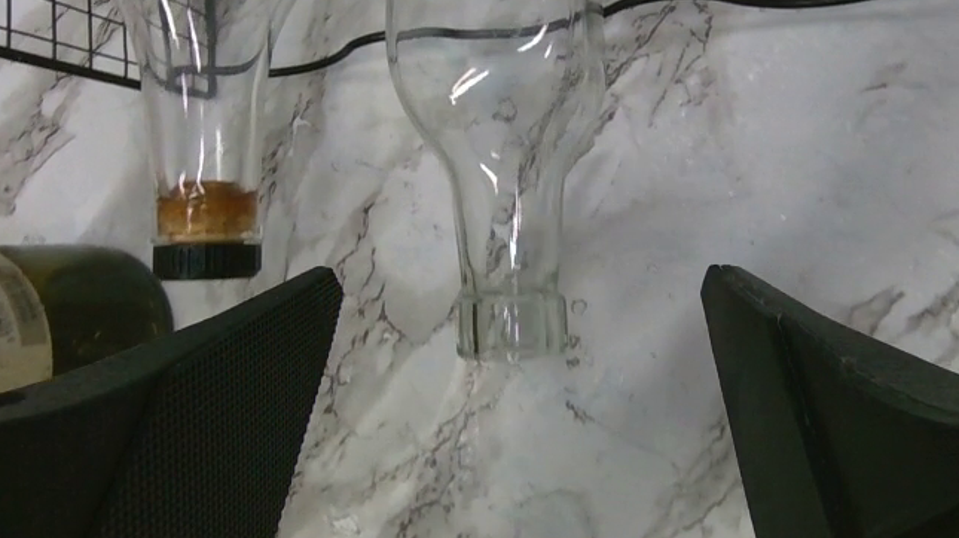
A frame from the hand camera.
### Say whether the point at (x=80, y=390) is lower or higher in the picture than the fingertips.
In the picture, the point at (x=80, y=390) appears lower than the fingertips.

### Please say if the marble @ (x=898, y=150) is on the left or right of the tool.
Right, that's it.

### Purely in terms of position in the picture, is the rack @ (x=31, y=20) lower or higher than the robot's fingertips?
In the picture, the rack @ (x=31, y=20) appears higher than the robot's fingertips.

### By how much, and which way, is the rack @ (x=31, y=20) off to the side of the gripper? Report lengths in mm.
Maybe 219 millimeters to the left.

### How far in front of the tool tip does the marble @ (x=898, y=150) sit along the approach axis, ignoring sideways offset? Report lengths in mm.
That'd be 58 millimeters.

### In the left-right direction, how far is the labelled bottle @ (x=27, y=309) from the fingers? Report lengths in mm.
I'd say 159 millimeters to the left.

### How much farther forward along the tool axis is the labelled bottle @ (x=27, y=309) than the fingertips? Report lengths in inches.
I'd say 0.9 inches.

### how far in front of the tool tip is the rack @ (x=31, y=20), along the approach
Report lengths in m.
Still 0.160 meters.

